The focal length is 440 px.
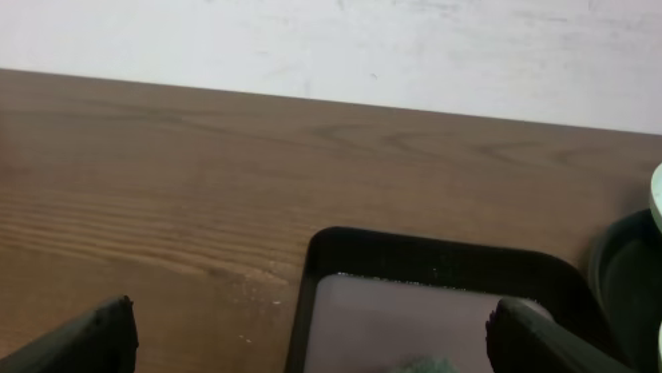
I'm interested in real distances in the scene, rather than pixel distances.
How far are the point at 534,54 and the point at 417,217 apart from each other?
306mm

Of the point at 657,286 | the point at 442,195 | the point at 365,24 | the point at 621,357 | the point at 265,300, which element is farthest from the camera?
the point at 365,24

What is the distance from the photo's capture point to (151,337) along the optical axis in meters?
0.271

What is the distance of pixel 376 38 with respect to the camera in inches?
21.62

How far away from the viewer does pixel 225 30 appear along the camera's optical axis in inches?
21.73

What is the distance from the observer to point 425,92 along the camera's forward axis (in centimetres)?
58.9

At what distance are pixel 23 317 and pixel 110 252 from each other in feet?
0.231

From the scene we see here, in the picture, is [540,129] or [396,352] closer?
[396,352]

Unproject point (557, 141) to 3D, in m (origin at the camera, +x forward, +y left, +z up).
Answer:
(0.559, -0.287, 0.058)

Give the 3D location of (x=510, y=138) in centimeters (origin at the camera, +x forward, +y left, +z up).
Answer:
(55.5, -22.6, 6.1)

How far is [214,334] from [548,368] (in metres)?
0.239

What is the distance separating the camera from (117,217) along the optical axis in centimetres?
36.1

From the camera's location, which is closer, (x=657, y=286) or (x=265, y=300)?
(x=265, y=300)

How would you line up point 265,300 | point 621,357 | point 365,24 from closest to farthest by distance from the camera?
point 621,357 < point 265,300 < point 365,24

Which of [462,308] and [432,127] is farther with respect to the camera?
[432,127]

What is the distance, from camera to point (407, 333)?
0.290 metres

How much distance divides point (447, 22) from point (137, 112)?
40.0cm

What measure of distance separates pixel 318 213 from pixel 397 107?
26.9 cm

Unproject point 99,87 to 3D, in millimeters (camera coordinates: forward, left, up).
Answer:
(577, 318, 136)

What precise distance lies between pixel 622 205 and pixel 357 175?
0.270 metres

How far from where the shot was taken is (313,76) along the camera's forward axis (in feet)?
1.913

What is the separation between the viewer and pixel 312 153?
1.572 ft

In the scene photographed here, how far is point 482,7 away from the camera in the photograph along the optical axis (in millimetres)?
524
